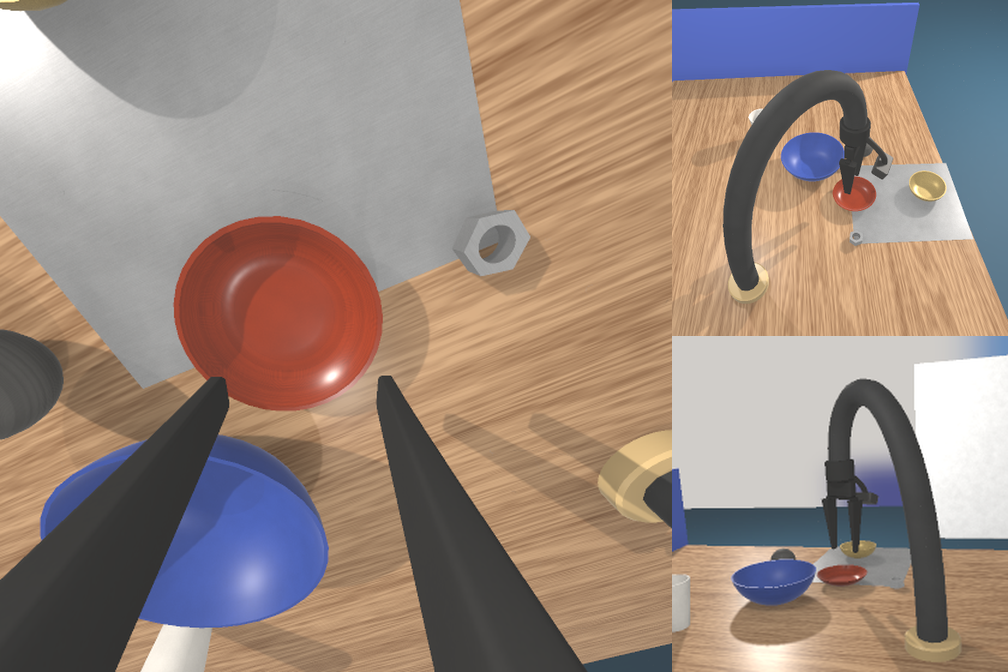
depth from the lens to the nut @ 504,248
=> 170 millimeters.
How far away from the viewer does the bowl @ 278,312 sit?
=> 186 millimeters.
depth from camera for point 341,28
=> 136 millimeters.
